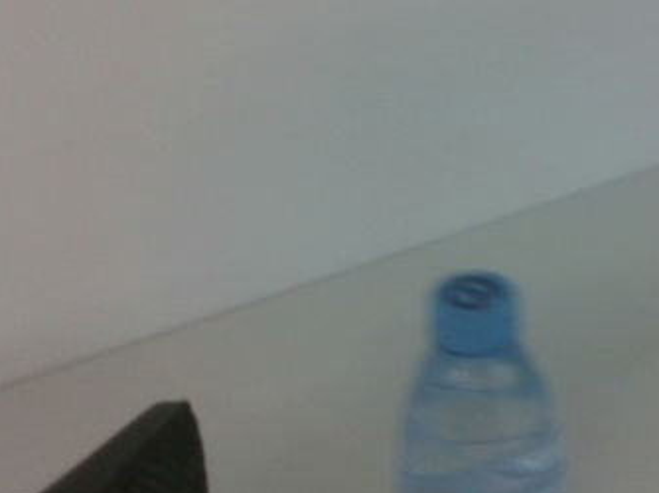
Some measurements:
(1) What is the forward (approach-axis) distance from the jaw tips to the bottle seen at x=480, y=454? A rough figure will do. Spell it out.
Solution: Seventeen centimetres.
